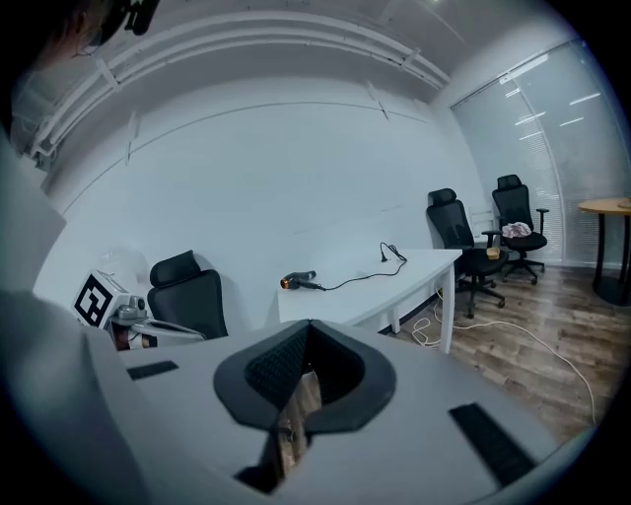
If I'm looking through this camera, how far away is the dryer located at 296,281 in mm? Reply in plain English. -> Somewhere near 788 mm.
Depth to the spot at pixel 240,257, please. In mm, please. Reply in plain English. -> That's 875 mm.
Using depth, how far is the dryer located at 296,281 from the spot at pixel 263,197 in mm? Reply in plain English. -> About 568 mm apart.
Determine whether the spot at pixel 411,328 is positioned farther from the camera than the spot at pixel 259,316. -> yes
